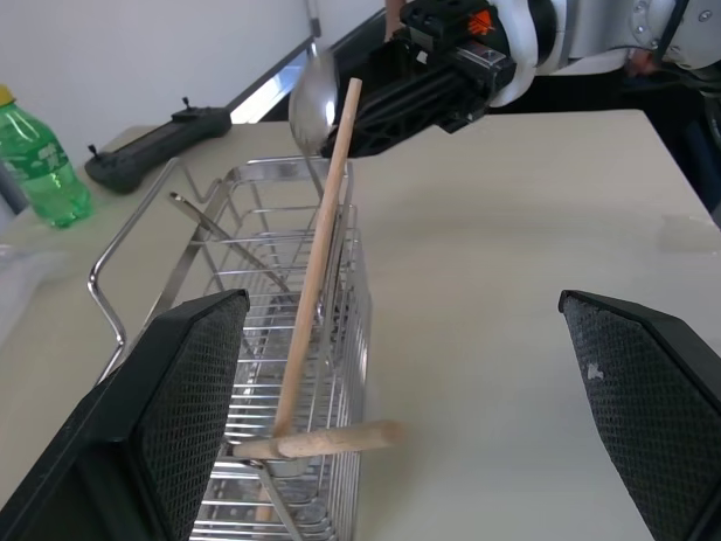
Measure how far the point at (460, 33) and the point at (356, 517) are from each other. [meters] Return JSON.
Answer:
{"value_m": 0.256}
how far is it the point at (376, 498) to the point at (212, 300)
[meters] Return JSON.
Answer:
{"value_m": 0.220}
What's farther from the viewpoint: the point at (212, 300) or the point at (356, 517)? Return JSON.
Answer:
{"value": "point at (356, 517)"}
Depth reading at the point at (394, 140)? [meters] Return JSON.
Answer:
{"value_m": 0.201}
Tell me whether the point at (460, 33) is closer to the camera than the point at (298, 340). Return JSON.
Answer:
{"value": false}
